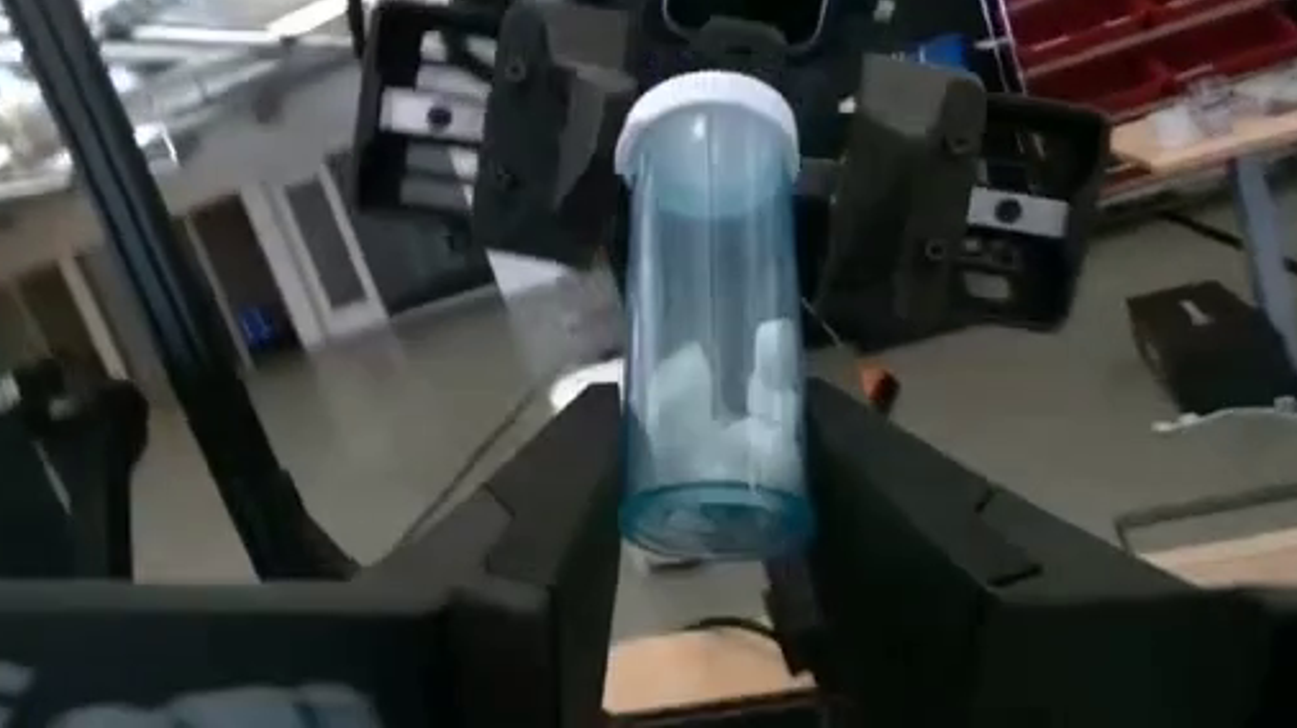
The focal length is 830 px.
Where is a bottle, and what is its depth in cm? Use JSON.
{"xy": [716, 506], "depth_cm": 8.8}
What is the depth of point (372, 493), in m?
3.84
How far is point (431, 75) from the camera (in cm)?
21.4
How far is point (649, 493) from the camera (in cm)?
9.0
